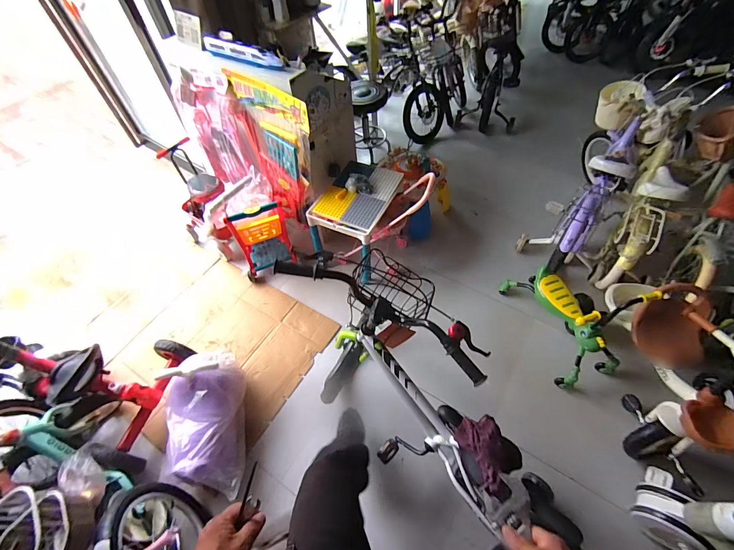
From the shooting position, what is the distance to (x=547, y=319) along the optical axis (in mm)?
1499

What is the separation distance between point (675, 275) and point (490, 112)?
4.900 feet

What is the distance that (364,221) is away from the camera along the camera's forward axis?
5.084 feet

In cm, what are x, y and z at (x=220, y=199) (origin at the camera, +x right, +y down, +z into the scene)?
(-68.3, -35.3, 157.7)

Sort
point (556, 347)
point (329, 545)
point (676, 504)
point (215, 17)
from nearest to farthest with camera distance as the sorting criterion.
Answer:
1. point (329, 545)
2. point (676, 504)
3. point (556, 347)
4. point (215, 17)

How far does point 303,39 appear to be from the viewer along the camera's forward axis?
2.02 meters

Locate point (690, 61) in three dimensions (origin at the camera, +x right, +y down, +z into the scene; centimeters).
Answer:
(135.9, -89.6, 142.2)

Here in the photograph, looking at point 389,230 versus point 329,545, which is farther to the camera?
point 389,230

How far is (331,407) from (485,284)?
962 millimetres

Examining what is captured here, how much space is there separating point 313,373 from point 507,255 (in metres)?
1.15

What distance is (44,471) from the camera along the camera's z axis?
120.7 cm

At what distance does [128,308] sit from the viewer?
1863 millimetres

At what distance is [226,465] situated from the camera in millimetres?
1231

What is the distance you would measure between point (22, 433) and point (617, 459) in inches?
80.38

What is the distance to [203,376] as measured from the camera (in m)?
1.29

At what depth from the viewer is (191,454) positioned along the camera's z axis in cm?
116.1

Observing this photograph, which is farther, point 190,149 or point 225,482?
point 190,149

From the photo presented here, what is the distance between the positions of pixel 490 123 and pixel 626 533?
2.28 meters

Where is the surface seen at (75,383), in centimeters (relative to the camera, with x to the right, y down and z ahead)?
(-105.5, 39.2, 122.3)

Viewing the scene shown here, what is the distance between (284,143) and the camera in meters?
1.44

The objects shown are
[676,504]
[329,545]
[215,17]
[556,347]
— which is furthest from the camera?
[215,17]

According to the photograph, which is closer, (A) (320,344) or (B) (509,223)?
(A) (320,344)

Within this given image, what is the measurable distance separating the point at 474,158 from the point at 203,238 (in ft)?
6.32
